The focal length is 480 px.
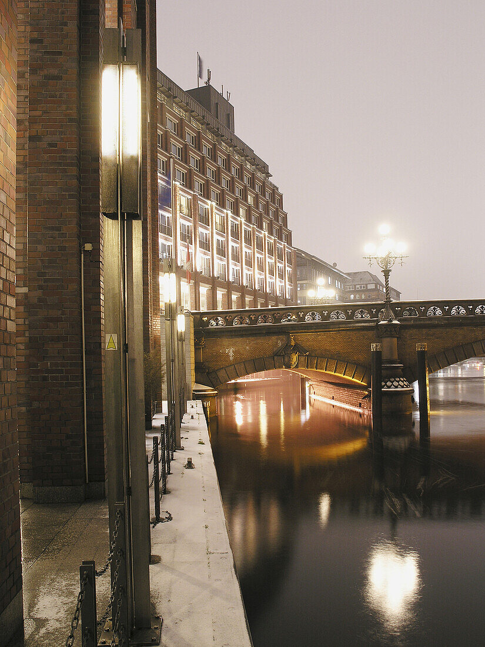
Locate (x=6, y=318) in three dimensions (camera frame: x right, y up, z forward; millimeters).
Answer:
(-1644, 35, 3377)

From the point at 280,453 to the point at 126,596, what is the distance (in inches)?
604

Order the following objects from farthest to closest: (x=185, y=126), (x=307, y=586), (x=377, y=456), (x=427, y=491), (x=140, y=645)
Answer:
(x=185, y=126)
(x=377, y=456)
(x=427, y=491)
(x=307, y=586)
(x=140, y=645)

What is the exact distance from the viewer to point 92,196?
697 centimetres

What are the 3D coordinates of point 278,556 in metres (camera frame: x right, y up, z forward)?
(0.70, -4.50, 9.37)

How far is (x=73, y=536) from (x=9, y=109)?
4.39 meters

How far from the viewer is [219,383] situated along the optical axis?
74.0ft

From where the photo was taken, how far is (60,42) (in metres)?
6.87

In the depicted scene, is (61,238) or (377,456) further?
(377,456)

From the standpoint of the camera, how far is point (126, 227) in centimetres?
371

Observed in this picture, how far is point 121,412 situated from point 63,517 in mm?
3341

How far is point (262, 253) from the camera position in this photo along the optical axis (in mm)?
58062

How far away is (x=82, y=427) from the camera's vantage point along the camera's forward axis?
6730mm

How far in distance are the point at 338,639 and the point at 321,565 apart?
2242 mm

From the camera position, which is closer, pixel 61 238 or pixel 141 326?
pixel 141 326

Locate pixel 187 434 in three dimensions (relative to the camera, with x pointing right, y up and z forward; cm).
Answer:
(-155, -312, 1355)

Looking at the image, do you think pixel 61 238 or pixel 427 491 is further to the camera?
pixel 427 491

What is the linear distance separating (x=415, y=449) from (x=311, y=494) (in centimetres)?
660

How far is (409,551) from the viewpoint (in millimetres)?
9430

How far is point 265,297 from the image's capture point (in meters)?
57.4

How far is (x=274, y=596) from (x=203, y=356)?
587 inches

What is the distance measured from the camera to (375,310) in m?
22.5

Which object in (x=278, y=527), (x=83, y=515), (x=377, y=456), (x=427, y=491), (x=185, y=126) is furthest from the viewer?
(x=185, y=126)
